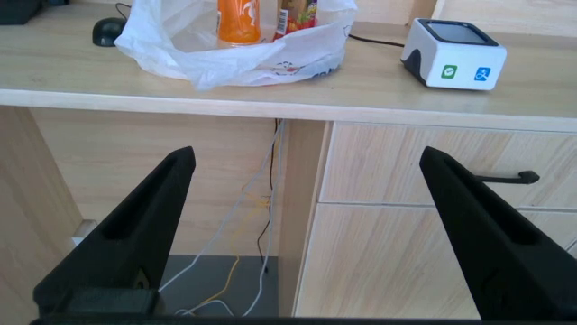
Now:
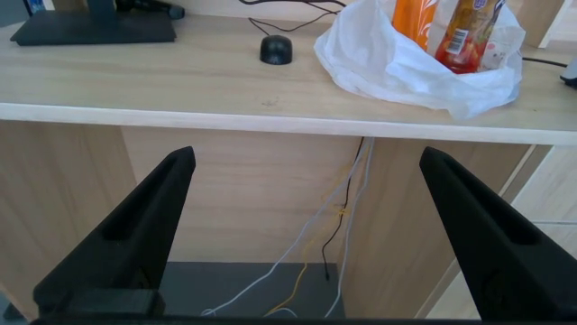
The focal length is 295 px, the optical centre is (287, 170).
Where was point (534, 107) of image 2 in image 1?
[335, 85]
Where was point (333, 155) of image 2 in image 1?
[250, 146]
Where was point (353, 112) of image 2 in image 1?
[122, 87]
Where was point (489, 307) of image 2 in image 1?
on the gripper
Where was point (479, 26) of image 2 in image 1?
[296, 5]
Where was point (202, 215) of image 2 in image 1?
hidden
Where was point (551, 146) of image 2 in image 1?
[333, 123]
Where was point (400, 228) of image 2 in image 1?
[290, 217]
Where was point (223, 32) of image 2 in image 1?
[93, 17]
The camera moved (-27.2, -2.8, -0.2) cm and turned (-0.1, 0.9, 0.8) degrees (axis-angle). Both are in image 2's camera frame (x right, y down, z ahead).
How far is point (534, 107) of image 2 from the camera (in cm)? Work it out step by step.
In image 1: (335, 85)
Lens distortion: small
With the camera's turn undone = (335, 85) rotated by (0.1, -0.9, -0.8) degrees = (329, 84)
Disparity in x = 329 - 534 = -205 px
Pixels from centre = 329 - 287 = 42 px
Depth = (focal length * move right - pixels from centre * move ahead) / disparity = (295 * (-27.2) - 42 * (-0.2)) / (-205) = (-8024 - (-8.4)) / (-205) = -8015.6 / (-205) = 39.1 cm
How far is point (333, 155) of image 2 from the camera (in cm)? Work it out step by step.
In image 1: (250, 146)
Lens distortion: small
With the camera's turn undone = (250, 146) rotated by (0.1, -0.9, -0.8) degrees = (245, 146)
Disparity in x = 245 - 333 = -88 px
Pixels from centre = 245 - 287 = -42 px
Depth = (focal length * move right - pixels from centre * move ahead) / disparity = (295 * (-27.2) - (-42) * (-0.2)) / (-88) = (-8024 - 8.4) / (-88) = -8032.4 / (-88) = 91.3 cm
